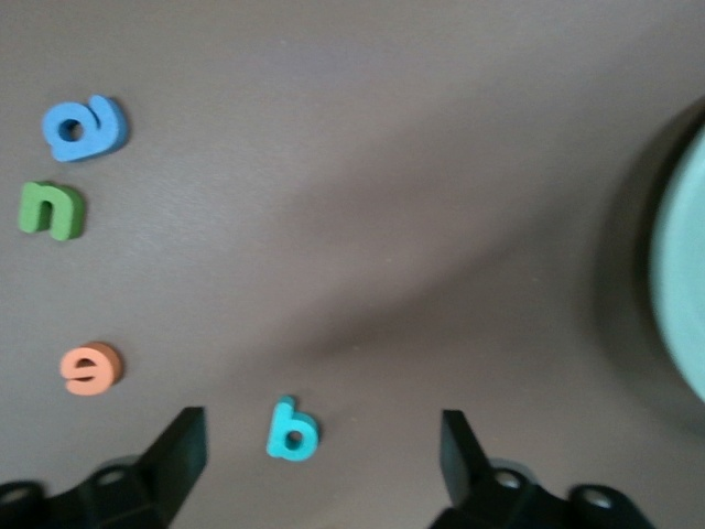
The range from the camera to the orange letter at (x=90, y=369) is 0.21 m.
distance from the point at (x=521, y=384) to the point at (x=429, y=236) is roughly 0.09 m
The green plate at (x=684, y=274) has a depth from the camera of 0.20 m.
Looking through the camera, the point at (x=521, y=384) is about 0.23 m away.
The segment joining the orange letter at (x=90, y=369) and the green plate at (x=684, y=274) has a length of 0.29 m.
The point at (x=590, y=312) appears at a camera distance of 0.22 m.
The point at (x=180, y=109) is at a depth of 0.20 m.
